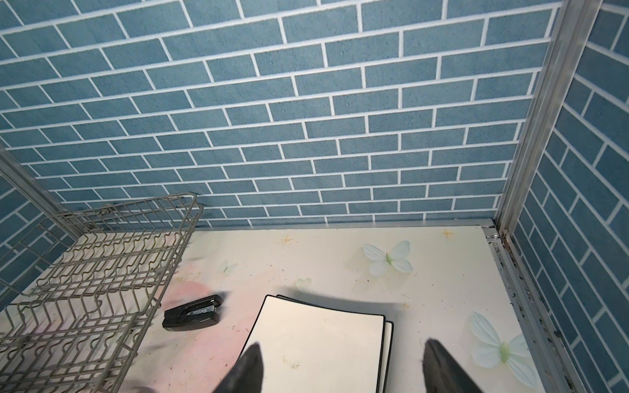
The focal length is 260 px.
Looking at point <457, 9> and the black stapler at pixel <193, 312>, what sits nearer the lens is point <457, 9>.
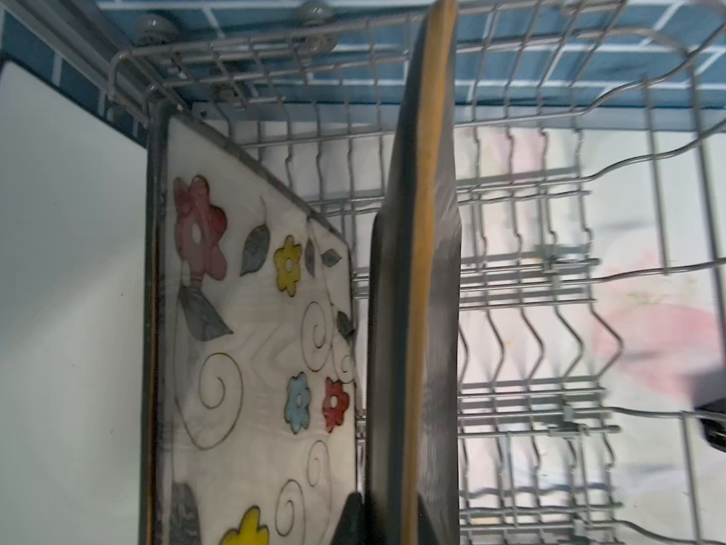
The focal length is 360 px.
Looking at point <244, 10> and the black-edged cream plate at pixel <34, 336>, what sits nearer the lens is the black-edged cream plate at pixel <34, 336>.
